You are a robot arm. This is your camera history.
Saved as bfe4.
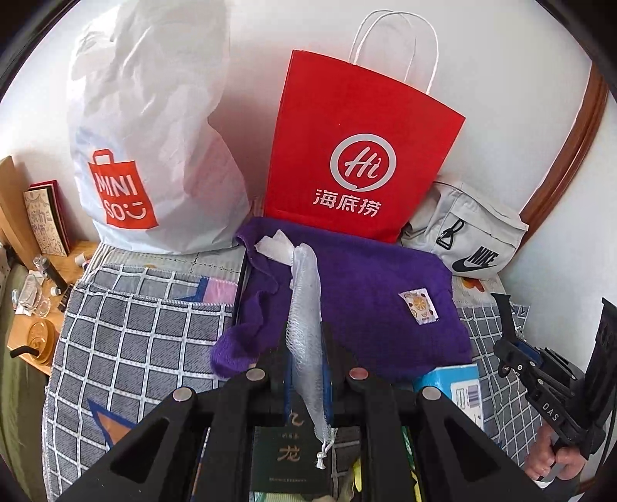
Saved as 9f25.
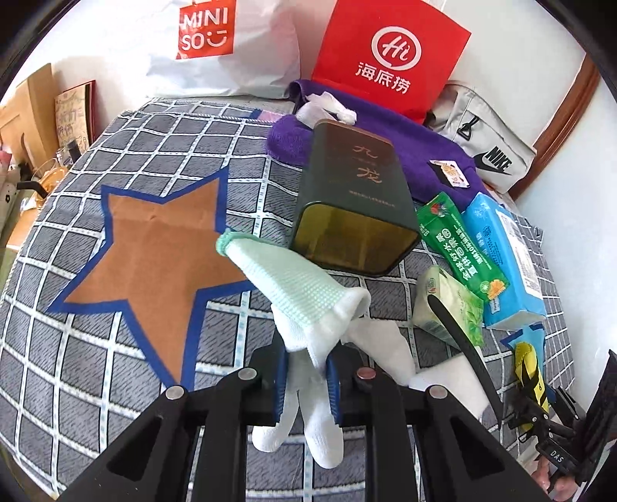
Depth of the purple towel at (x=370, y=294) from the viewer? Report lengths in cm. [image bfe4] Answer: about 34.1 cm
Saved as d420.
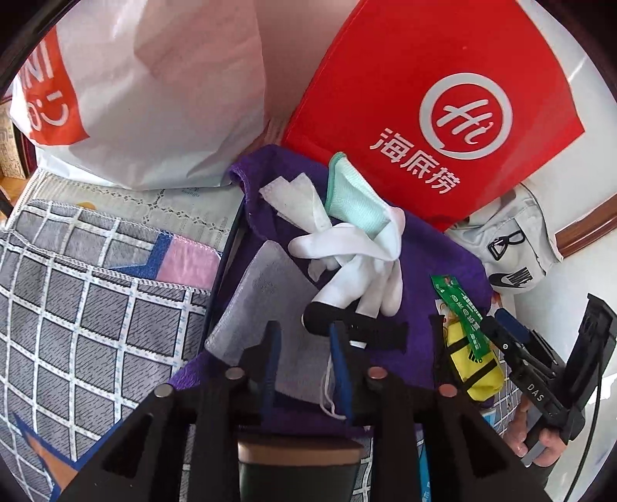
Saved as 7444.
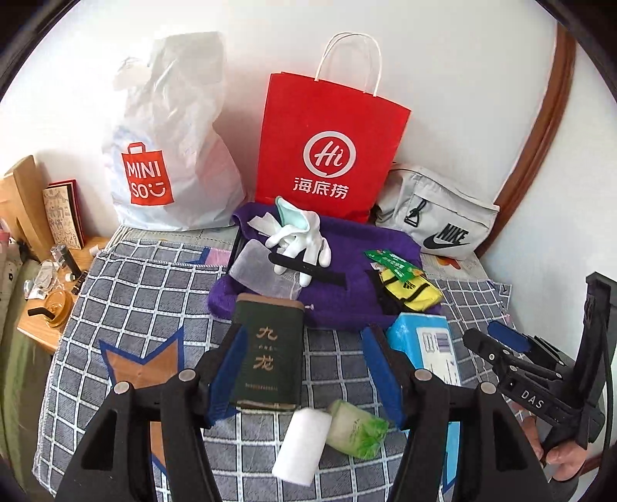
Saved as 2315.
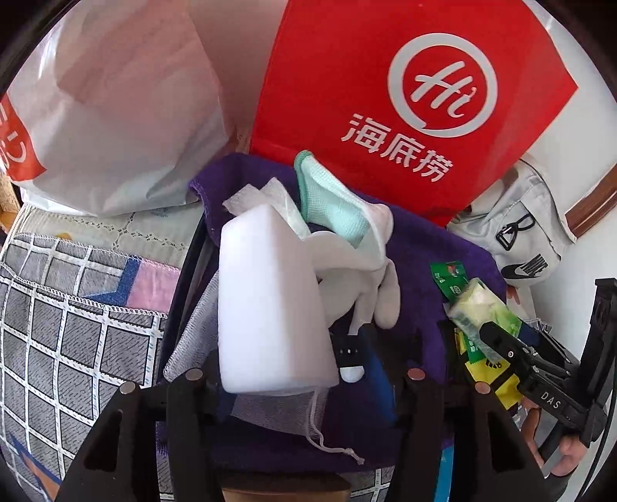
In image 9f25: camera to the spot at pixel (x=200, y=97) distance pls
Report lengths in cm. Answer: about 26.5 cm
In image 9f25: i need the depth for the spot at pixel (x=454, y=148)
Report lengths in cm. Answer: about 35.4 cm
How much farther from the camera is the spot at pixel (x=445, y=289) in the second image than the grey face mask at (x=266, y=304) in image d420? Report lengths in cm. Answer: 2.2 cm
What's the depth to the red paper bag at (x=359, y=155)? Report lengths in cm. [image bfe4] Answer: about 25.8 cm
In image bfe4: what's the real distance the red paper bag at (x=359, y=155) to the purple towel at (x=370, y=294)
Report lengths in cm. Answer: about 19.6 cm
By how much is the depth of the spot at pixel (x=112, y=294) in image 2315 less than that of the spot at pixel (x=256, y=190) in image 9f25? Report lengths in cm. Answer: 6.6 cm
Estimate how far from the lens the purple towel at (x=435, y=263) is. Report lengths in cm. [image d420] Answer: about 27.0 cm
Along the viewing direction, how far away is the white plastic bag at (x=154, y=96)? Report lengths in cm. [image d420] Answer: about 7.1 cm
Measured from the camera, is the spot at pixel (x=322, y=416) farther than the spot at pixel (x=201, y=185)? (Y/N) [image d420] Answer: N
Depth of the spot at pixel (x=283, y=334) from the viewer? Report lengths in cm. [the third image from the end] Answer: about 15.1 cm
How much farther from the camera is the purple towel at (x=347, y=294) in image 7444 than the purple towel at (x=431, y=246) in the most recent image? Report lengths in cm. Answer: 13.6 cm
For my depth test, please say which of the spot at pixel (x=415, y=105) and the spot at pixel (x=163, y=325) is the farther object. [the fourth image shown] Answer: the spot at pixel (x=415, y=105)
